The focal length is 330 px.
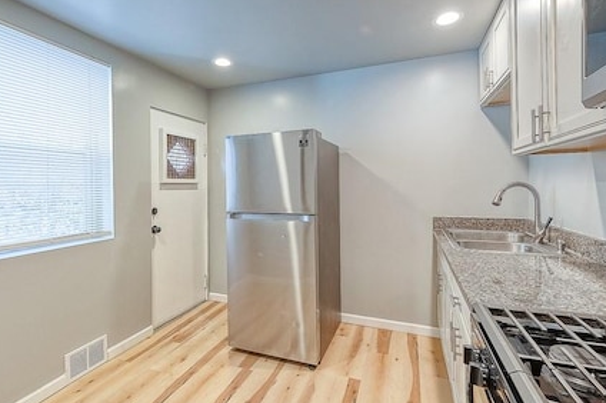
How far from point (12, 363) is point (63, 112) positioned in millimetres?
1502

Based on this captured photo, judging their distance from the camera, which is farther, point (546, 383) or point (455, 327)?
point (455, 327)

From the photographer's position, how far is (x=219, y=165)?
3.44 m

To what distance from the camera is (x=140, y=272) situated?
261 cm

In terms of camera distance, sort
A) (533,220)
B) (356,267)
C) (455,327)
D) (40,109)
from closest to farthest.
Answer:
(455,327) → (40,109) → (533,220) → (356,267)

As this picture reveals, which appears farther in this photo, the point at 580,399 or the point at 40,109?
the point at 40,109

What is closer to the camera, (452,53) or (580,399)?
(580,399)

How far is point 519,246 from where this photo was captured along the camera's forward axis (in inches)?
82.7

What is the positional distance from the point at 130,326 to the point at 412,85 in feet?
9.87

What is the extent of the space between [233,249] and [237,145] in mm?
814

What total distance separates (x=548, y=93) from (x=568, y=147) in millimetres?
356

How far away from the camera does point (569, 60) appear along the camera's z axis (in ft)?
3.72

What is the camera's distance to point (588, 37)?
0.86m

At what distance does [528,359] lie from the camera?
29.9 inches

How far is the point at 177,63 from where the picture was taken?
266cm

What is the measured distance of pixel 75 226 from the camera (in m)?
2.12

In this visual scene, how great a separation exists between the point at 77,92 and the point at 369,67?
2.28 m

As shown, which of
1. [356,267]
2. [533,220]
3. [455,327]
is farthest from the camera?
[356,267]

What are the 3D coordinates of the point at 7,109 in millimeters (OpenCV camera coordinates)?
(-1651, -518, 1702)

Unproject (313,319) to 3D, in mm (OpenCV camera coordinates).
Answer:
(61, 821, 2342)

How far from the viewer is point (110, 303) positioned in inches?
92.5

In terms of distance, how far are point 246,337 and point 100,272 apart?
1.16 metres

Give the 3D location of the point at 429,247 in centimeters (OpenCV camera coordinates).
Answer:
(103, 37, 278)
